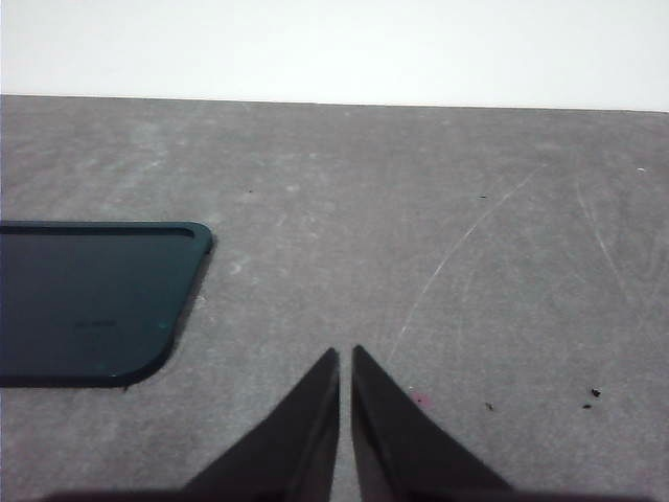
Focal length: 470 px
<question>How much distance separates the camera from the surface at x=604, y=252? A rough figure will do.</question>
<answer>From the lens, the surface at x=604, y=252 is about 38 cm away.</answer>
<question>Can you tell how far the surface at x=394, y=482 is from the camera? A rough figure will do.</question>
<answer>From the look of it, the surface at x=394, y=482 is 7 cm from the camera.</answer>
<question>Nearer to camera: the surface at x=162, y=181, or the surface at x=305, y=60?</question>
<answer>In this photo, of the surface at x=162, y=181 and the surface at x=305, y=60, the one closer to the camera is the surface at x=162, y=181.</answer>
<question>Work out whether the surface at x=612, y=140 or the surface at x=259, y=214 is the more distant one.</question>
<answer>Measured from the camera, the farther of the surface at x=612, y=140 and the surface at x=259, y=214 is the surface at x=612, y=140.</answer>
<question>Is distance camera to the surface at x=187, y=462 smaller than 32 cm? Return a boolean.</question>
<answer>True</answer>
